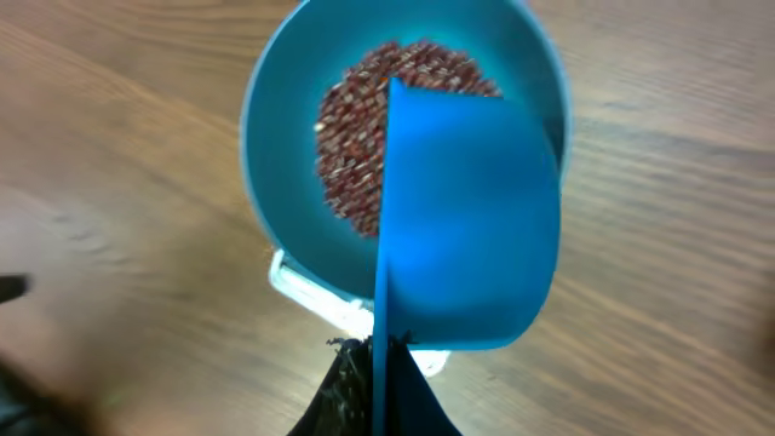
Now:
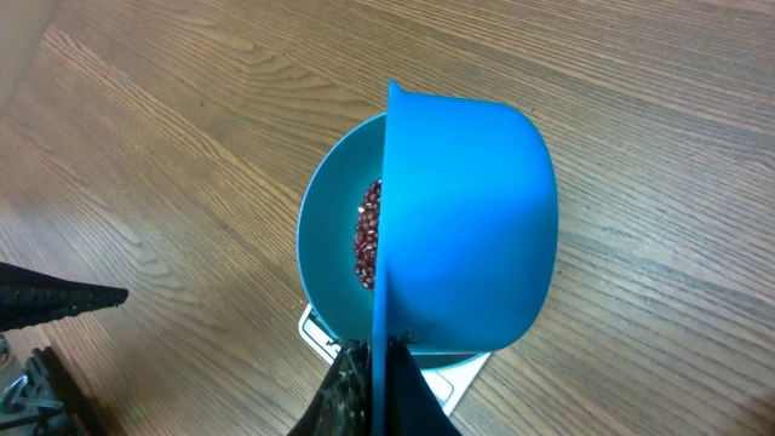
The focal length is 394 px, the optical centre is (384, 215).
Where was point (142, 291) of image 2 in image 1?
[82, 271]
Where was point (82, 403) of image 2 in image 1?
[48, 402]
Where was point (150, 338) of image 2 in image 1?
[105, 320]
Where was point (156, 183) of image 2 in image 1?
[64, 142]
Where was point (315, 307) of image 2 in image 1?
[284, 251]
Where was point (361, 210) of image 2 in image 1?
[319, 126]
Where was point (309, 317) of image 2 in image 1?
[282, 264]
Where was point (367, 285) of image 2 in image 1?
[342, 217]
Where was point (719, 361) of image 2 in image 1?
[741, 231]
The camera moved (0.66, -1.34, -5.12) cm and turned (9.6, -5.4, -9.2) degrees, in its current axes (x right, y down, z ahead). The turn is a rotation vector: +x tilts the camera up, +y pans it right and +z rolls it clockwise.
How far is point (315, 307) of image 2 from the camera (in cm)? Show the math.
In image 1: (284, 251)
Lens distortion: small
With the camera's turn undone = (284, 251) rotated by (-9.6, 5.4, 9.2) degrees = (311, 304)
Disparity in x = 311 - 315 = -4 px, too small to triangulate
Depth ≈ 26.3 cm
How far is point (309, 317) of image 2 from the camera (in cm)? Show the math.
In image 1: (282, 264)
Lens distortion: small
With the camera's turn undone = (282, 264) rotated by (-9.6, 5.4, 9.2) degrees = (306, 317)
Disparity in x = 306 - 309 = -3 px, too small to triangulate
Depth ≈ 36.1 cm
